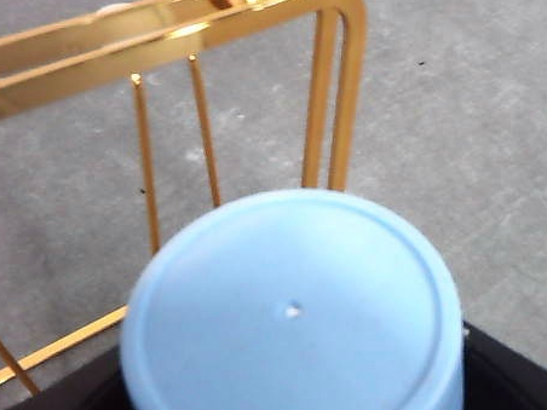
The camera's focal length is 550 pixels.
* **the spot at (387, 64) minus the spot at (315, 319) depth (cm):** 33
* **the spot at (378, 16) depth estimate (cm):** 46
* **lens-to-spot at (228, 383) distance (cm):** 8
* **nearer the camera, the spot at (19, 36) or the spot at (26, 160):** spot at (19, 36)
* **the spot at (395, 131) depth from viewpoint (cm):** 36
